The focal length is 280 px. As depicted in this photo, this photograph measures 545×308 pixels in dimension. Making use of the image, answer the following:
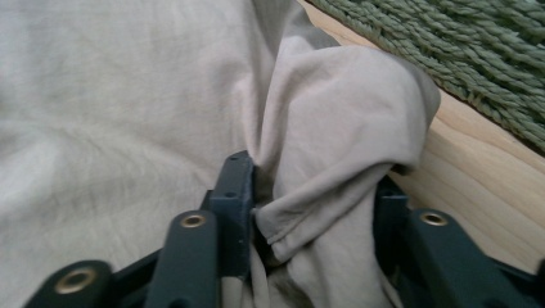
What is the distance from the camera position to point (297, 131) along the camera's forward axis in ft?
0.276

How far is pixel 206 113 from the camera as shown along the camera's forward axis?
0.385 ft

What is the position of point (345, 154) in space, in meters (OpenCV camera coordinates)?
(0.019, 0.000, 0.072)

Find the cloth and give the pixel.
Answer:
(127, 96)

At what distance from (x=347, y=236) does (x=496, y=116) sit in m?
0.092

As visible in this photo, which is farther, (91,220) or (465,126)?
(465,126)

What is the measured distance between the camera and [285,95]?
9.1 centimetres

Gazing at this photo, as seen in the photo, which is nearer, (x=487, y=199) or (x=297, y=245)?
(x=297, y=245)

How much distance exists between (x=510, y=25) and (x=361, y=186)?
7.7cm

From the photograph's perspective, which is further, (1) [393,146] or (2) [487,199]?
(2) [487,199]

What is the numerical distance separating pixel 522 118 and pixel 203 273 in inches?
4.93

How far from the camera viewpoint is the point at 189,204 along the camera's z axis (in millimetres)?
95

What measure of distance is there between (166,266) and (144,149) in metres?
0.069

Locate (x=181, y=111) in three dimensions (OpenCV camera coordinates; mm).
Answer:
(-39, -18, 120)

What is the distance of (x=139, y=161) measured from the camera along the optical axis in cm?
10.6

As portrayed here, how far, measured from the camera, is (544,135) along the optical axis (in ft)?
0.337

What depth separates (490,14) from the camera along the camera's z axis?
93mm

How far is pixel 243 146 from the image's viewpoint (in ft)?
0.346
